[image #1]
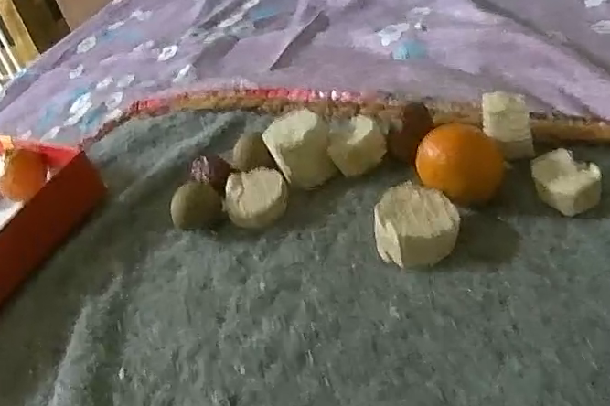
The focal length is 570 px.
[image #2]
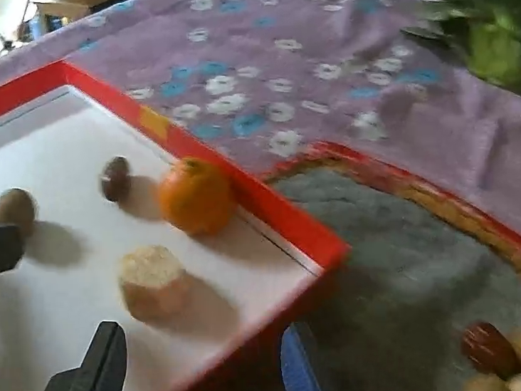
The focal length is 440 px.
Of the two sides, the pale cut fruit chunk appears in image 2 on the left.
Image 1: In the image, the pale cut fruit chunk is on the right.
